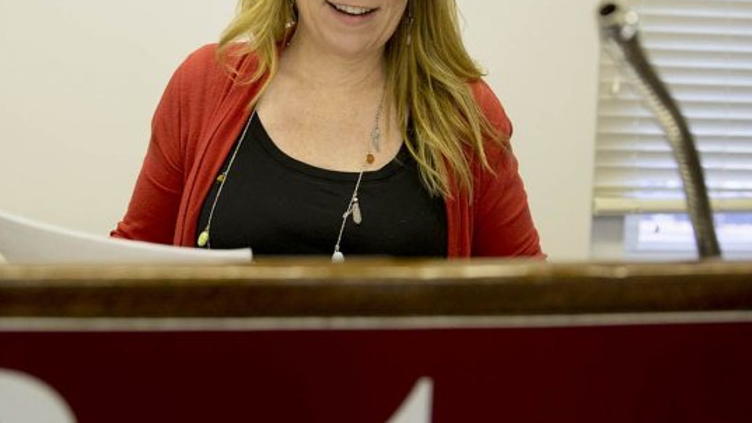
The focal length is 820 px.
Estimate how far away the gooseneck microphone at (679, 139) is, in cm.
63.5
